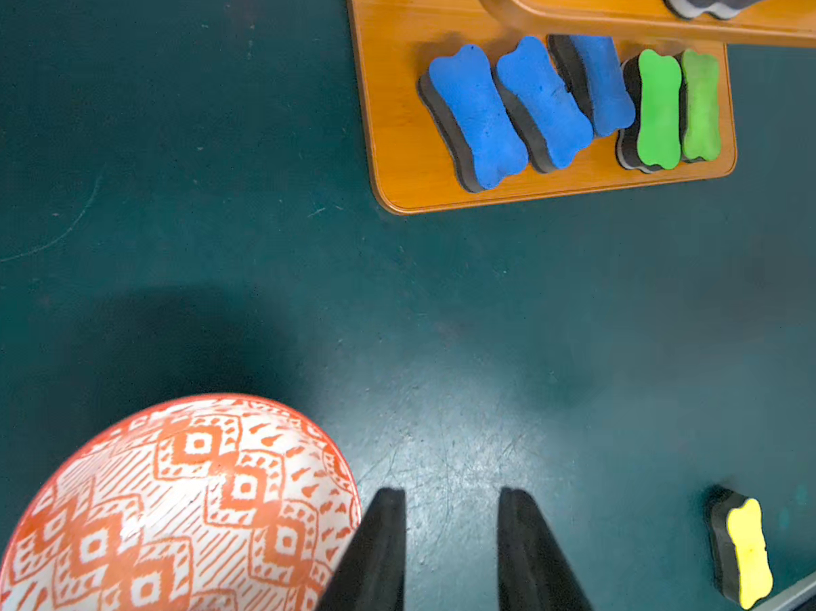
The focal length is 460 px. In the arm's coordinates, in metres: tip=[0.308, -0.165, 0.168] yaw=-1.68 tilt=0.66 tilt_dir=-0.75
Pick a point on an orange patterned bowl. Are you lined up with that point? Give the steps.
Orange patterned bowl: pixel (179, 541)
Where the gripper would land, going straight down: (329, 376)
Error right in the image ≈ -0.065 m
Error up in the image ≈ -0.059 m
Image right, in the arm's axes = (cos(yaw), sin(yaw)) = (cos(-1.68), sin(-1.68)) = (-0.109, -0.994)
Image up, in the arm's axes = (-sin(yaw), cos(yaw)) = (0.994, -0.109)
Move = error right × image right + error up × image up = -0.065 × (-0.109, -0.994) + (-0.059) × (0.994, -0.109) = (-0.052, 0.071) m
Goal = tip + move = (0.308, -0.165) + (-0.052, 0.071) = (0.256, -0.094) m
Length of the move = √((-0.052)² + 0.071²) = 0.088 m
Lined up (within 0.02 m)? 0.088 ≥ 0.02, so no
